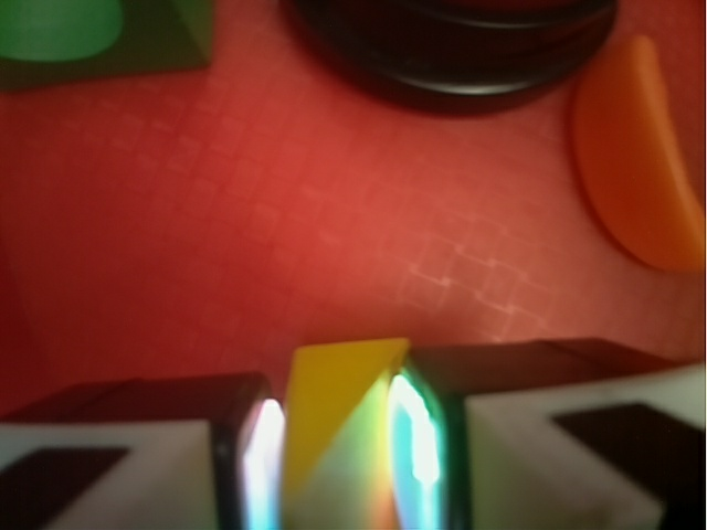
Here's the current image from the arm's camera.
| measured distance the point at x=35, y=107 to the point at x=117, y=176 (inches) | 1.2 |
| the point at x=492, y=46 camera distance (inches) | 2.6 |
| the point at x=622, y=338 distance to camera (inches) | 3.3 |
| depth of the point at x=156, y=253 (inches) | 3.3 |
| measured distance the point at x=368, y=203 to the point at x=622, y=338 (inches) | 2.7 |
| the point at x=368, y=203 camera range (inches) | 3.3 |
